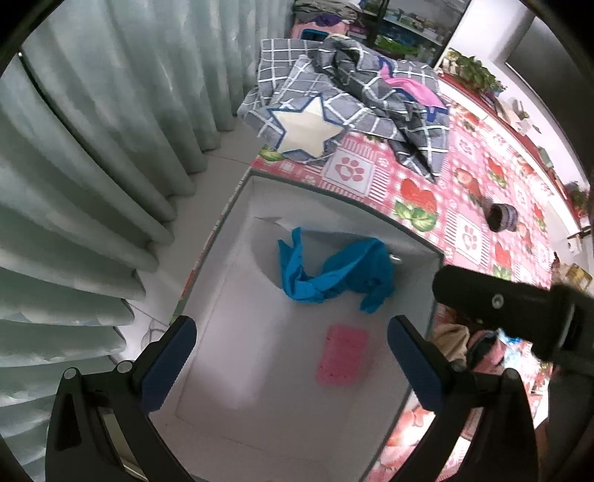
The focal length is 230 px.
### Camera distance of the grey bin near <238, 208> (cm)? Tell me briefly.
19.6 cm, roughly.

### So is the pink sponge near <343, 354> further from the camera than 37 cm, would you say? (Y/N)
N

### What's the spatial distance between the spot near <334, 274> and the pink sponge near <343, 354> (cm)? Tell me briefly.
Approximately 9.0 cm.

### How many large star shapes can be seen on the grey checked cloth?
One star

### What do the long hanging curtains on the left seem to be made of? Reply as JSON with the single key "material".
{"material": "fabric"}

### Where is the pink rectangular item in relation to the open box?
The pink rectangular item is inside the open box.

